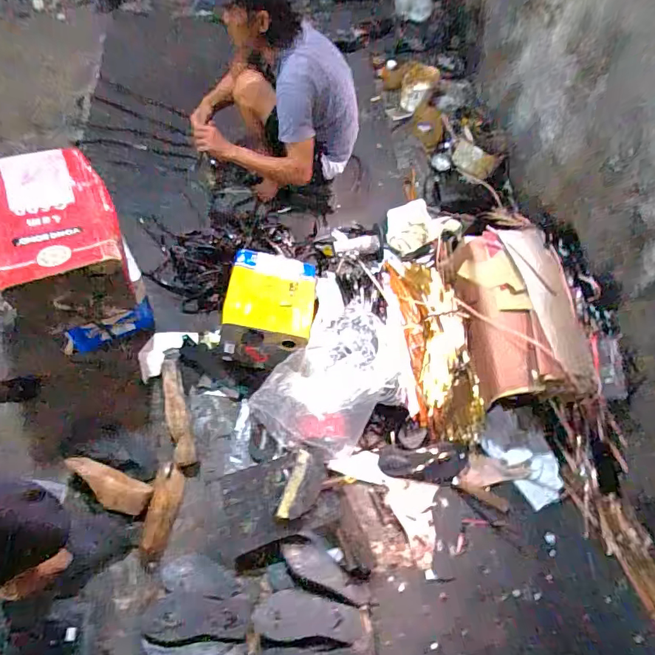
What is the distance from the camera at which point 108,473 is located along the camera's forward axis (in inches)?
44.84

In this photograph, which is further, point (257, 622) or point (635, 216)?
point (635, 216)

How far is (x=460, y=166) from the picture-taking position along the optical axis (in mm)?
1826

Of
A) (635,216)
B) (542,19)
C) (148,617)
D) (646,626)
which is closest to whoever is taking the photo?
(148,617)

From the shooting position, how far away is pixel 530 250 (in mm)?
1429

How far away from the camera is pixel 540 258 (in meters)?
1.426

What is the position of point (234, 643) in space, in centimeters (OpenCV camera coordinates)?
(-21.0, 71.5, 102.0)

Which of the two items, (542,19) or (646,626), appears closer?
(646,626)

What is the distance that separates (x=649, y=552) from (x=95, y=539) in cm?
148.0

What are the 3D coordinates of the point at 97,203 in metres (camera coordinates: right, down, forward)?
(-0.539, -0.291, 1.057)

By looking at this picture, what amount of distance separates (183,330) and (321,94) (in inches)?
32.36

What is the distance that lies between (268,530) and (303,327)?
513 mm

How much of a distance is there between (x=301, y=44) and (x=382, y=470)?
1225mm

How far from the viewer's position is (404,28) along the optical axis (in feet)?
7.025

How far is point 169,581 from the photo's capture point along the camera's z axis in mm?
1046

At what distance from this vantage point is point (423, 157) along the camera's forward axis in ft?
6.172

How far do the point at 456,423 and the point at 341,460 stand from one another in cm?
36.0

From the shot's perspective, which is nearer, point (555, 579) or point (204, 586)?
point (204, 586)

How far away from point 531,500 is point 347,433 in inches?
23.13

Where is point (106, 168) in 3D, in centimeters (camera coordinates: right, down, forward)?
(-85.1, -61.2, 173.7)

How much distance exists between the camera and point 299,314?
4.056 feet

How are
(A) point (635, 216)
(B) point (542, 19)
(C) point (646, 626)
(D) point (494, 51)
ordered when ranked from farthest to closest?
(D) point (494, 51), (B) point (542, 19), (A) point (635, 216), (C) point (646, 626)

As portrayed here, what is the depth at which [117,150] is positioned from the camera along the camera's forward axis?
1756 mm
